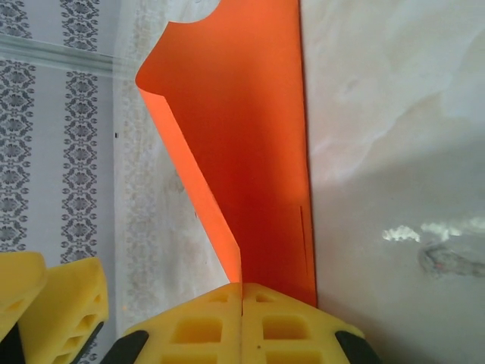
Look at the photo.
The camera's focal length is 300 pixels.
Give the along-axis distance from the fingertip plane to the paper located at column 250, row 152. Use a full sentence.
Along the gripper's pointing direction, the paper located at column 250, row 152 lies ahead of the fingertips by 25 millimeters.
